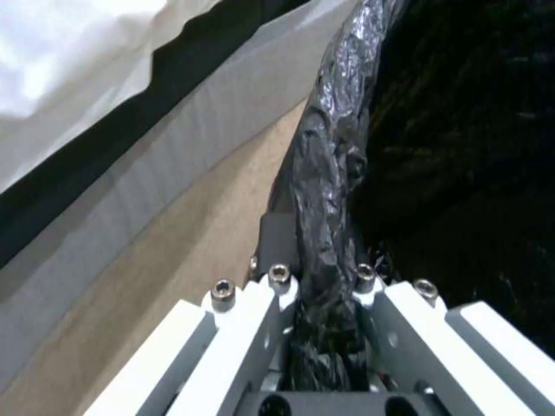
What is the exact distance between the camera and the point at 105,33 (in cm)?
23.7

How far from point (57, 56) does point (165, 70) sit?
0.626 ft

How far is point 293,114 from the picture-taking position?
761mm

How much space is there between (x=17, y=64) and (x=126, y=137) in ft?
0.592

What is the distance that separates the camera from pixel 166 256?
0.526m

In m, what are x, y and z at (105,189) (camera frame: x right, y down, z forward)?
(-0.263, -0.019, 0.425)

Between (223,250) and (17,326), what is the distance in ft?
1.006

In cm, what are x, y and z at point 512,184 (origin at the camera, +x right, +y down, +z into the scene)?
(16.3, -1.2, 19.6)

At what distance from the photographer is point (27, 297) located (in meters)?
0.383

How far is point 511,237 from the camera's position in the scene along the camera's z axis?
20.4 centimetres

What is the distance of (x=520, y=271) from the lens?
0.670ft

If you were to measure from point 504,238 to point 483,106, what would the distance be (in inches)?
3.04

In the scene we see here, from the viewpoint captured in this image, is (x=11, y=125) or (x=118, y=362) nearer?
(x=11, y=125)

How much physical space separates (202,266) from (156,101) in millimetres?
234

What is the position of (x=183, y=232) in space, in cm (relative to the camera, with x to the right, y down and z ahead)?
(-18.7, 3.8, 55.4)

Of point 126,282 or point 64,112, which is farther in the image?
point 126,282

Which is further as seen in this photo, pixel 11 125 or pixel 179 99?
pixel 179 99

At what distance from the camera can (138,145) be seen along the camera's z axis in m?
0.439

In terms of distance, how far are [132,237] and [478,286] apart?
52.5cm

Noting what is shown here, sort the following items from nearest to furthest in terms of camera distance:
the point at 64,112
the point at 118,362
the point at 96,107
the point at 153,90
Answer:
the point at 64,112, the point at 96,107, the point at 153,90, the point at 118,362

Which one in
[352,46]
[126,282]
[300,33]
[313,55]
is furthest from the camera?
[313,55]

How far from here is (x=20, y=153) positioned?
0.225 m

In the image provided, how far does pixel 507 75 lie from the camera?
0.173 m
